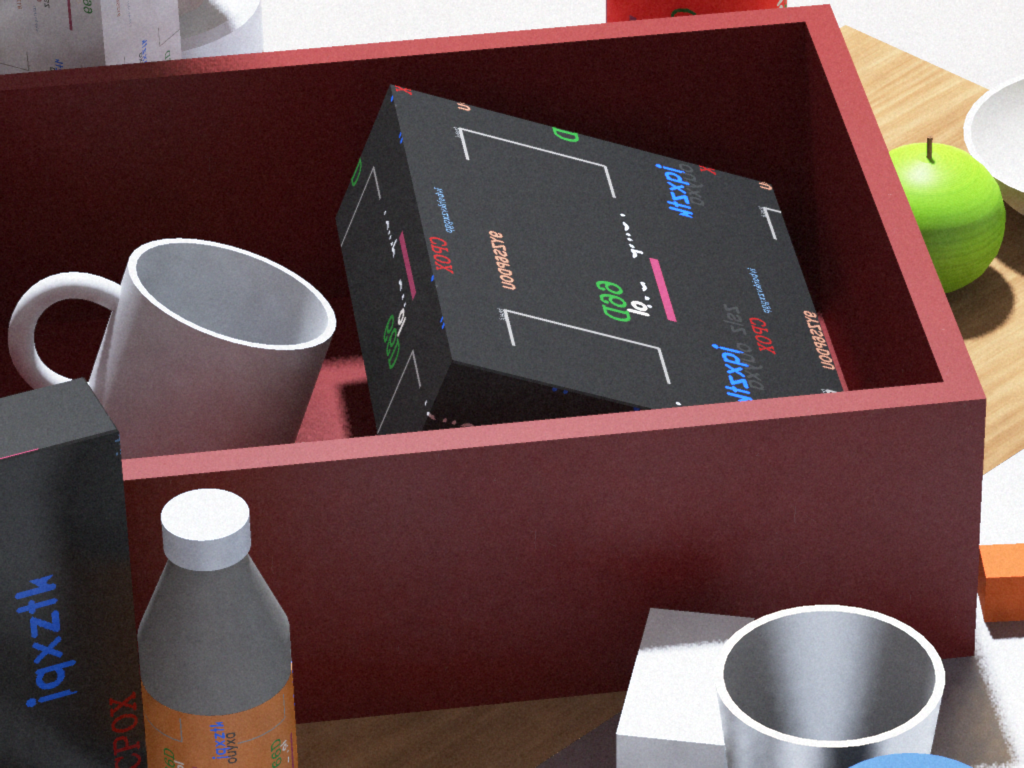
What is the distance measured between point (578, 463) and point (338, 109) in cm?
29.3

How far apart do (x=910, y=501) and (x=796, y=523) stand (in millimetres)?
44

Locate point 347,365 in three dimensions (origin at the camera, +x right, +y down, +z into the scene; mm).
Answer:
(-69, -8, 1910)

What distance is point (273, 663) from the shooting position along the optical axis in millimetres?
1563

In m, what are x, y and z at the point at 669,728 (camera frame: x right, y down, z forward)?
(0.057, 0.124, 1.629)

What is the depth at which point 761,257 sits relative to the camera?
1.846 metres

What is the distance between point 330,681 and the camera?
5.596 feet

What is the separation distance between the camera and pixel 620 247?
71.18 inches

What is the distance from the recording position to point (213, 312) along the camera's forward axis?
179.5 cm

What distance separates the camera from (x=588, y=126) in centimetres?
192.2

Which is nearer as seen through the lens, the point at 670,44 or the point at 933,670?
the point at 933,670

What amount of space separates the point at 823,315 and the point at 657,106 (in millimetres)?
114

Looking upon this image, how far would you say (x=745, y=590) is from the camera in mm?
1708

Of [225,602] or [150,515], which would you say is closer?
[225,602]

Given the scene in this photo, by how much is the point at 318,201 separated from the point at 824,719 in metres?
0.406

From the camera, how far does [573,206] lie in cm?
182.2

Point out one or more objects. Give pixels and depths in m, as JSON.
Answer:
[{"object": "mug", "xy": [186, 364], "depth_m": 1.717}, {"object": "bottle", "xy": [215, 646], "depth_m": 1.550}]

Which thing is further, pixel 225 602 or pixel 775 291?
pixel 775 291
